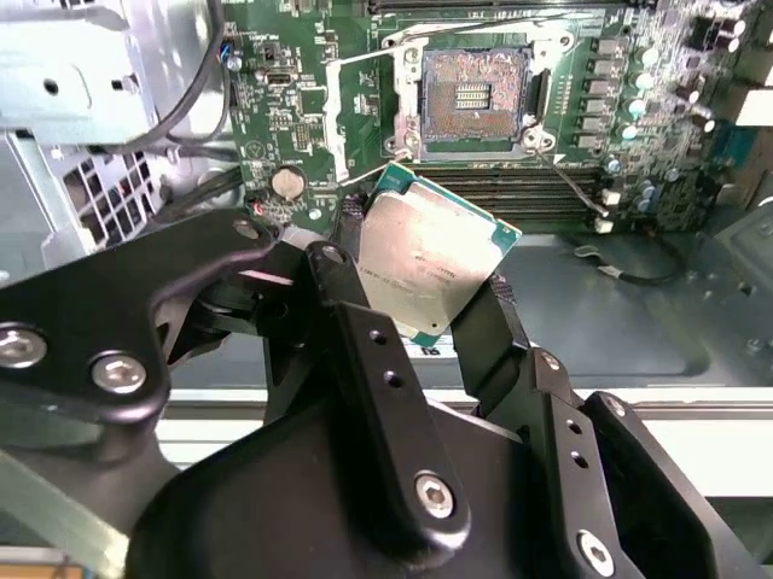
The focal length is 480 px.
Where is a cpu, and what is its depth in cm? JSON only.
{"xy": [429, 259], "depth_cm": 14.5}
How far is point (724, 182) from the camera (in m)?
0.280
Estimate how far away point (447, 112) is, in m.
0.277
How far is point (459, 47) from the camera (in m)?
0.258
